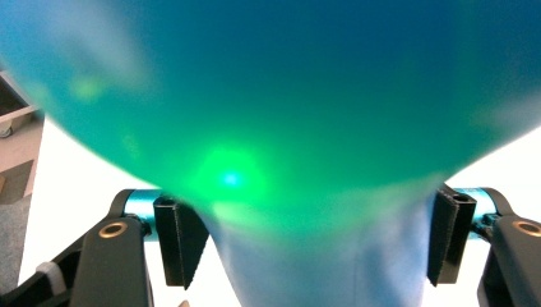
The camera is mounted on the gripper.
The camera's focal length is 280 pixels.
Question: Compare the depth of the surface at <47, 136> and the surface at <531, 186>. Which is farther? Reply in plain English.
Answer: Given the surface at <47, 136> and the surface at <531, 186>, the farther one from the lens is the surface at <47, 136>.

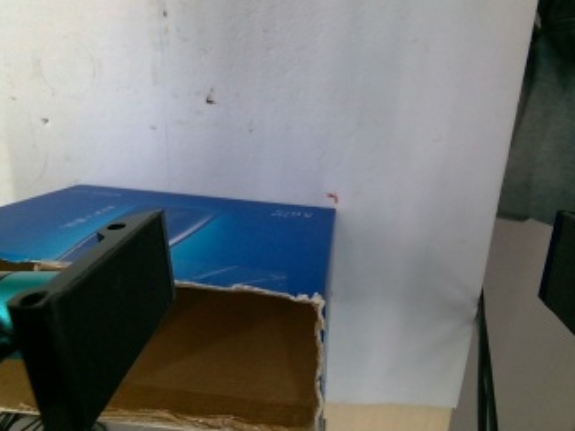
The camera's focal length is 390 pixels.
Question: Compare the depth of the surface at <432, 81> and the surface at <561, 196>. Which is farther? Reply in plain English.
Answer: Given the surface at <432, 81> and the surface at <561, 196>, the farther one from the lens is the surface at <561, 196>.

